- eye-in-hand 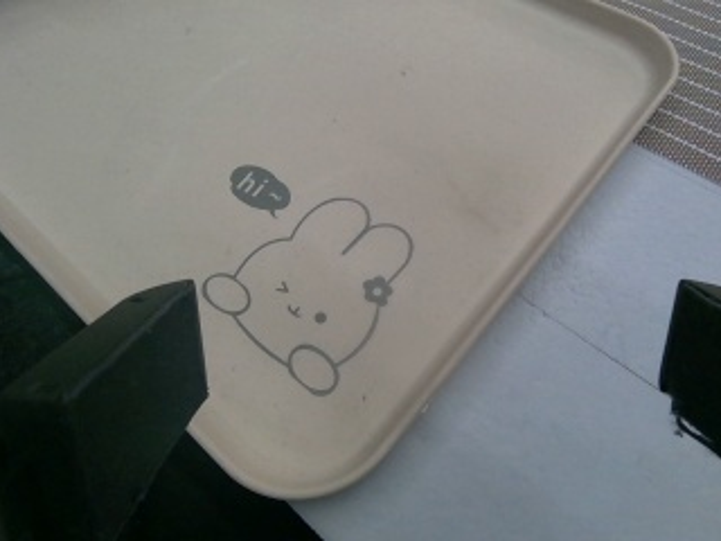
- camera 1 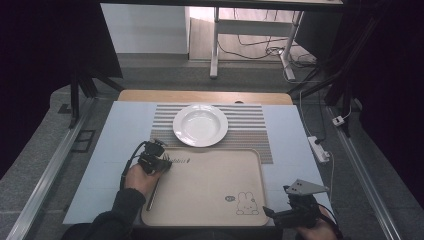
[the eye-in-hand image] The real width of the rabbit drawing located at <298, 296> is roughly 67 mm.
